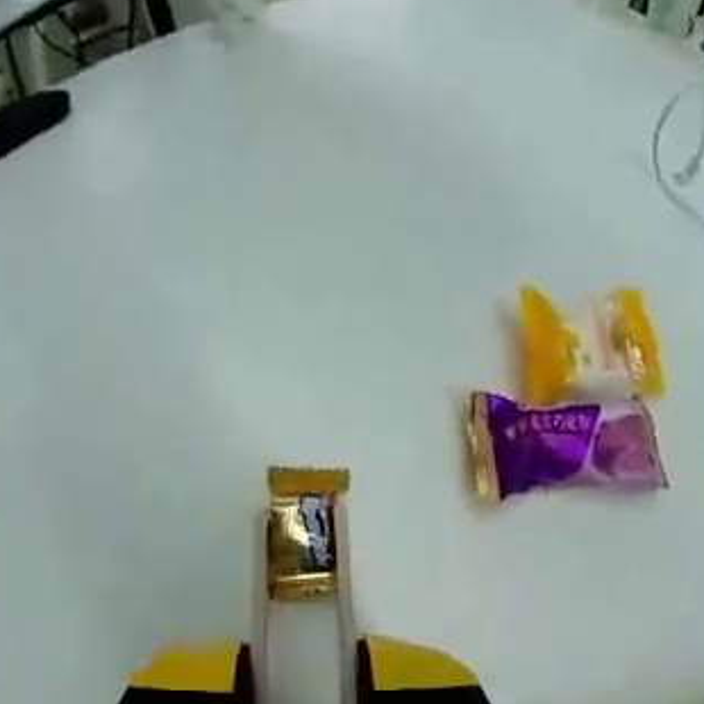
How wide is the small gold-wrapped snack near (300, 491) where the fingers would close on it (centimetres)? 2.2
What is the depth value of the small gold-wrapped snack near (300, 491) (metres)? 0.156
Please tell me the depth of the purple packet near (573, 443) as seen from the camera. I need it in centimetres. 15.1
